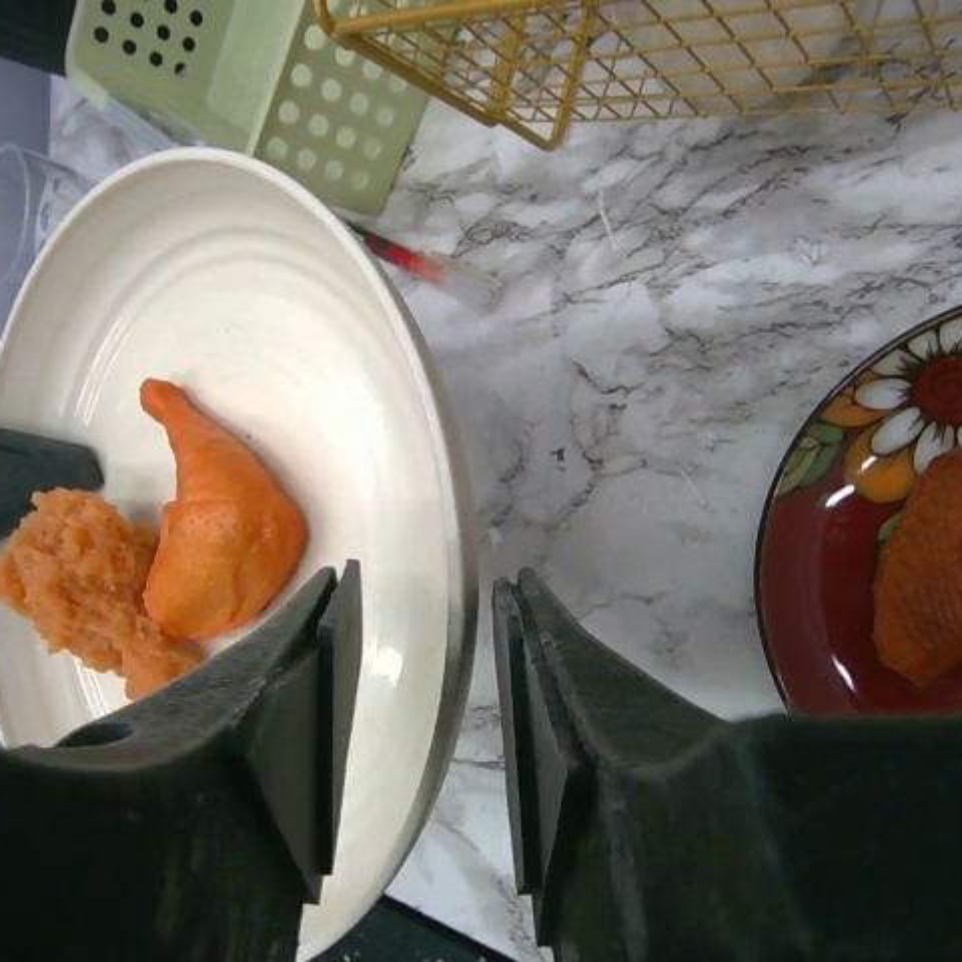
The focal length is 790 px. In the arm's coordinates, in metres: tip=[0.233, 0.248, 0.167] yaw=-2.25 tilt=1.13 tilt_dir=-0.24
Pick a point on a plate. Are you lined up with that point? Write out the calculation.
Plate: pixel (201, 275)
Where the gripper would land if lowered straight down: (756, 570)
Error right in the picture: about -0.086 m
Error up in the picture: about 0.084 m
Picture right, in the arm's axes = (cos(yaw), sin(yaw)) = (cos(-2.25), sin(-2.25)) = (-0.628, -0.778)
Picture up, in the arm's axes = (-sin(yaw), cos(yaw)) = (0.778, -0.628)
Move = error right * picture right + error up * picture up = -0.086 * (-0.628, -0.778) + 0.084 * (0.778, -0.628) = (0.119, 0.014) m
New position = tip + move = (0.233, 0.248) + (0.119, 0.014) = (0.352, 0.262) m
Distance to move = sqrt(0.119^2 + 0.014^2) = 0.120 m
Lined up (within 0.02 m)? 0.120 >= 0.02, so no
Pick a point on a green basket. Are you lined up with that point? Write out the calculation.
Green basket: pixel (245, 75)
Where the gripper would land if lowered straight down: (756, 570)
Error right in the picture: about -0.278 m
Error up in the picture: about 0.290 m
Picture right, in the arm's axes = (cos(yaw), sin(yaw)) = (cos(-2.25), sin(-2.25)) = (-0.628, -0.778)
Picture up, in the arm's axes = (-sin(yaw), cos(yaw)) = (0.778, -0.628)
Move = error right * picture right + error up * picture up = -0.278 * (-0.628, -0.778) + 0.290 * (0.778, -0.628) = (0.400, 0.034) m
New position = tip + move = (0.233, 0.248) + (0.400, 0.034) = (0.633, 0.282) m
Distance to move = sqrt(0.400^2 + 0.034^2) = 0.401 m
Lined up (within 0.02 m)? 0.401 >= 0.02, so no
